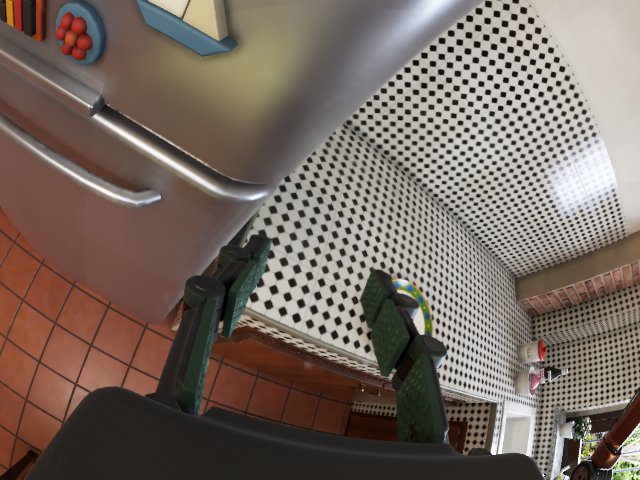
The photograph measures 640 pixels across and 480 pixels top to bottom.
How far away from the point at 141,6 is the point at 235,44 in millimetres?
50

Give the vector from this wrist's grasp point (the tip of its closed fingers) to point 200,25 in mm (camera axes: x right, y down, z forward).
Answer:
(-48, -115, -73)

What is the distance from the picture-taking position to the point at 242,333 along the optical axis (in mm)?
743

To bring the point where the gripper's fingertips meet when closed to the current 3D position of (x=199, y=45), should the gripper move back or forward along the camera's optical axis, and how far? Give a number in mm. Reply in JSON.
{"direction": "back", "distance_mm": 66}

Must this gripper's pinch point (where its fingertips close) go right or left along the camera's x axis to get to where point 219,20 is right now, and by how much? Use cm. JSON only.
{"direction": "left", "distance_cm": 4.0}

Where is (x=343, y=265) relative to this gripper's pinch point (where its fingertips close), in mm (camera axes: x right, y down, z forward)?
(58, 36, 547)

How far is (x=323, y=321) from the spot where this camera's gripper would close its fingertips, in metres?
0.48

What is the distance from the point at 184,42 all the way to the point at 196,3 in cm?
2.0

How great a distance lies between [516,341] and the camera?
116.8cm

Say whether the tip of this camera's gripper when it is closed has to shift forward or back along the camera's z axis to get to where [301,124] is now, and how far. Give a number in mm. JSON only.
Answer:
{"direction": "back", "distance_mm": 19}

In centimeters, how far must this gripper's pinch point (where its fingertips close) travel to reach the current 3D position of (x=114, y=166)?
20.2

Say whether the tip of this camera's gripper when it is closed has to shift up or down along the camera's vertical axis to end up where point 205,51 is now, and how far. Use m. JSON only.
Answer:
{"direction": "up", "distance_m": 0.106}

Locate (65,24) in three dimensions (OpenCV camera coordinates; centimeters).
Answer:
(-13.9, -11.8, 9.0)

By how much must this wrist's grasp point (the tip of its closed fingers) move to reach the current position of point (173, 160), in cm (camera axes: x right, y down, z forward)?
(-10.7, -8.4, 3.0)

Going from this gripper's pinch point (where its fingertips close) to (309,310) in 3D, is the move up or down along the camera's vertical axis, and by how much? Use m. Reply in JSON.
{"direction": "down", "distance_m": 0.123}

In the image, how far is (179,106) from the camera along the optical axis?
5.78 inches

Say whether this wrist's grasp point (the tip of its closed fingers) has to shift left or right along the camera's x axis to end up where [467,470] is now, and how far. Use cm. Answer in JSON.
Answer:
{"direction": "right", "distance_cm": 2.8}

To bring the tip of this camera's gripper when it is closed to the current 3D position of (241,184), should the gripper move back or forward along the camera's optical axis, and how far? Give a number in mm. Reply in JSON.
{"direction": "forward", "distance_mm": 54}

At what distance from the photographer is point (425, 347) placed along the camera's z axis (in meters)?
0.11

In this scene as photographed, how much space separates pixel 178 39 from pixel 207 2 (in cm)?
2.3
